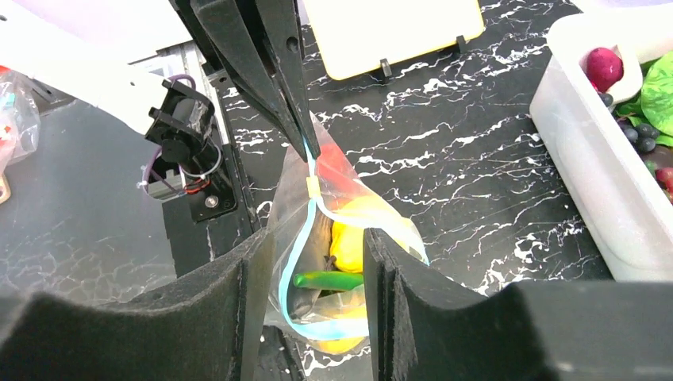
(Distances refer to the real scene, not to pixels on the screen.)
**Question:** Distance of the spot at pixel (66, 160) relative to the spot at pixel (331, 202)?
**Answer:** 57.9 cm

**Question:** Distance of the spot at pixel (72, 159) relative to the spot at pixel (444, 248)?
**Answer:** 62.8 cm

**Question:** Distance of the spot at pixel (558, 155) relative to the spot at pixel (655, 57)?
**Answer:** 19.5 cm

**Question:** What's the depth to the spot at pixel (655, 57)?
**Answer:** 48.2 cm

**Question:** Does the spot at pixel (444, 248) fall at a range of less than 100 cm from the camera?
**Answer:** Yes

